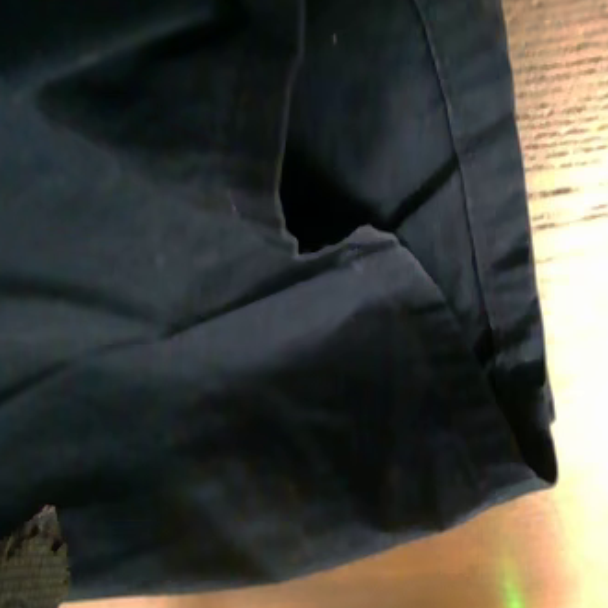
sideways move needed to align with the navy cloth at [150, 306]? Left by 54 millimetres.
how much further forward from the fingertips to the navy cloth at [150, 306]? 79 millimetres.
